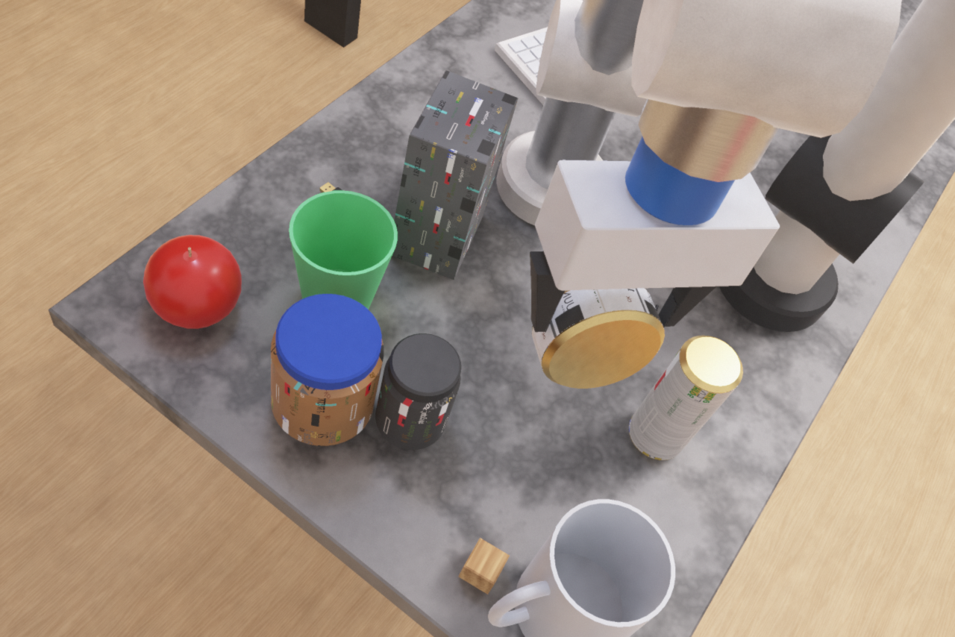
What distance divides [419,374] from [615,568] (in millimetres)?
222

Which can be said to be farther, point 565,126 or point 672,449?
point 565,126

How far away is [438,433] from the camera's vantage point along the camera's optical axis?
2.533 feet

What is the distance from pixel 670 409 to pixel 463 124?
11.59 inches

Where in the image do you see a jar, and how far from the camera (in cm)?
(325, 368), 68.7 cm

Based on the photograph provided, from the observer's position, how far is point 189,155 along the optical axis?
1843 mm

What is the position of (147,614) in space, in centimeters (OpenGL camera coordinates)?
(-48.7, -43.8, -135.4)

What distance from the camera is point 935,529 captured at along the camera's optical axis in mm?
1689

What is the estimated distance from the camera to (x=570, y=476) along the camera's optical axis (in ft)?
2.618

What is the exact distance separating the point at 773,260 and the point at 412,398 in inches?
15.96

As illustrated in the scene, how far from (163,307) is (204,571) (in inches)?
30.34

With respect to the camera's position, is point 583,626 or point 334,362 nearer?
point 583,626

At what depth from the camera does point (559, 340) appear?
1.929 ft

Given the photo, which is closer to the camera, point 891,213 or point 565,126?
point 891,213

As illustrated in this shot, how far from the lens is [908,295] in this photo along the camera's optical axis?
200.4 centimetres

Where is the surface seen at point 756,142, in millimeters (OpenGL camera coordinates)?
(138, 87, -455)

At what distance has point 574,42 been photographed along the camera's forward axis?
0.784 m

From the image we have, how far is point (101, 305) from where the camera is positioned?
804 mm
